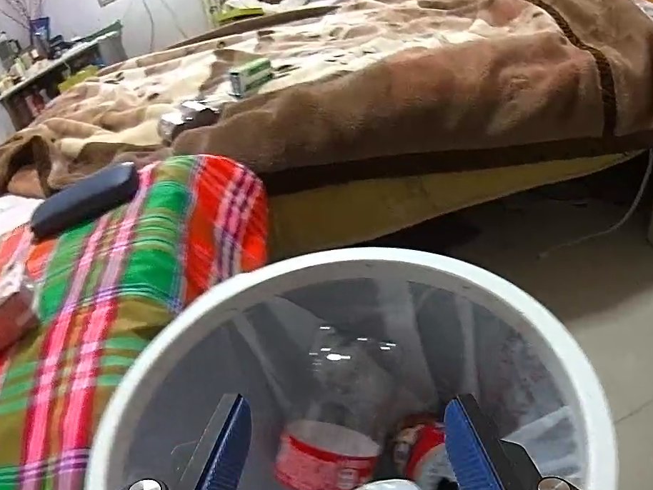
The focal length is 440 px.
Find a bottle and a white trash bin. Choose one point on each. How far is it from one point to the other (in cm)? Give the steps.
Bottle: at (331, 442), depth ≈ 23.7 cm
White trash bin: at (462, 329), depth ≈ 24.5 cm
Gap in the image plane ≈ 9.7 cm
Depth gap = 24.5 − 23.7 = 0.8 cm
Distance = √(gap in the image plane² + depth gap²) = √(9.7² + 0.8²) = 9.7 cm
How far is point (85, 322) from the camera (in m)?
0.275
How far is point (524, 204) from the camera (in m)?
1.043
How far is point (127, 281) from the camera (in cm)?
30.3
